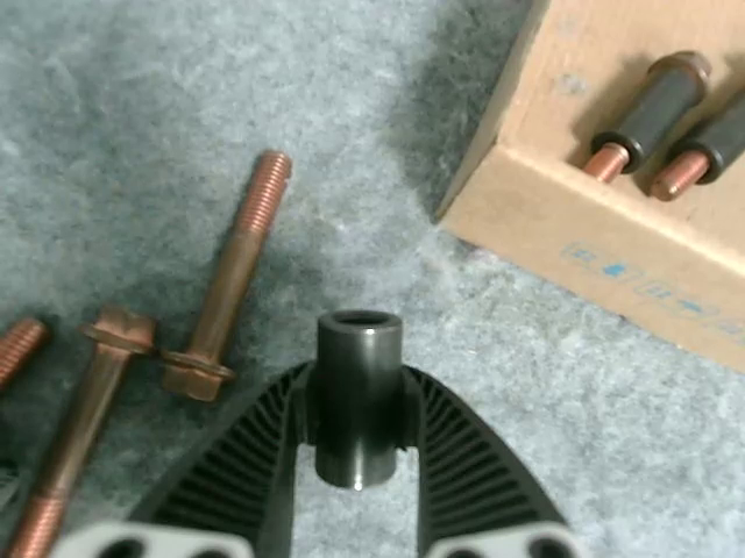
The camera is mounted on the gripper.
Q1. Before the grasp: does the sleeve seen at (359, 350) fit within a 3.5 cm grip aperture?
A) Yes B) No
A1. A

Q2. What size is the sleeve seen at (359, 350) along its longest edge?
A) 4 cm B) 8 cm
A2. A

